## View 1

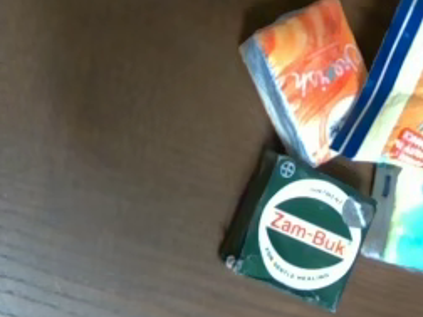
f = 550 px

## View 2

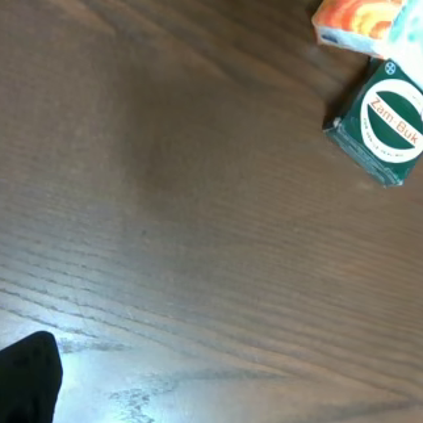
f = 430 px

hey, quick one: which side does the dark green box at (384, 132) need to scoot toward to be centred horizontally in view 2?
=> left
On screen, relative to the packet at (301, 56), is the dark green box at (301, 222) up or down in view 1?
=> down
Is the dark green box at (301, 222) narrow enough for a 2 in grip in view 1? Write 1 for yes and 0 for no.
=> 0
